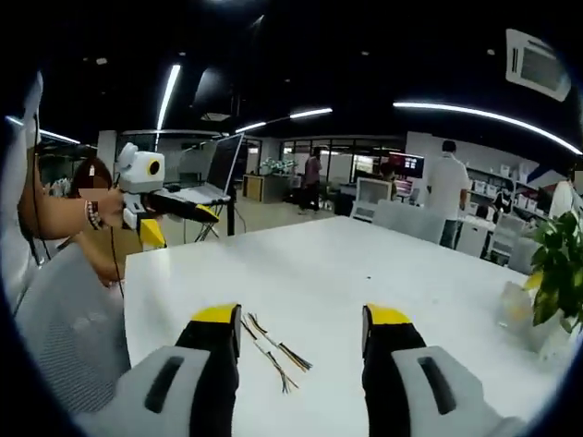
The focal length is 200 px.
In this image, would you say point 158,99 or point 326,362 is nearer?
point 326,362

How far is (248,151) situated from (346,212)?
3227 mm

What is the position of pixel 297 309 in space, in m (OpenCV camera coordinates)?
(0.010, 0.187, 0.369)

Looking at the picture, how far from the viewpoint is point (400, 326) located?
7.3 centimetres

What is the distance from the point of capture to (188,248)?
0.596 m

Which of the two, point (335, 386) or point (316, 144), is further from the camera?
point (316, 144)

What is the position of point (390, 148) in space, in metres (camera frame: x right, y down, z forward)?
(2.669, -1.924, 4.570)

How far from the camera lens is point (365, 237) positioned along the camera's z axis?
85.4 centimetres

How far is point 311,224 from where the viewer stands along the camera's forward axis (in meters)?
1.001

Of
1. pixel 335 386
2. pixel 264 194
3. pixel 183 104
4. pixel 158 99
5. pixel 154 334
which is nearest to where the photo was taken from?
pixel 335 386

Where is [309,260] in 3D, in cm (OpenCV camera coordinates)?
(5.7, 13.2, 59.5)

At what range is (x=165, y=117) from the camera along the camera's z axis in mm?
3839

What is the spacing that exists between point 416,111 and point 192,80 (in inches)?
182.45

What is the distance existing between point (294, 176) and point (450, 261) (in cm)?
497.3

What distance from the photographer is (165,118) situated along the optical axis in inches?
153.20

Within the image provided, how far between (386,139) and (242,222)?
14.052 feet

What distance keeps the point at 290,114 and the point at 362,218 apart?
142.26 inches

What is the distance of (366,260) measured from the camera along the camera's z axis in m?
0.621

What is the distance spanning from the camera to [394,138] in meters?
4.451

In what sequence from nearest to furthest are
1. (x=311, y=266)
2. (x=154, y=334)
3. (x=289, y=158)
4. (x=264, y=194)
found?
(x=154, y=334) < (x=311, y=266) < (x=264, y=194) < (x=289, y=158)

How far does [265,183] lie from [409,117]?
4086mm

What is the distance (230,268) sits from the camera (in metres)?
0.507

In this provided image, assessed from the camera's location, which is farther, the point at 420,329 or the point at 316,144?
the point at 316,144
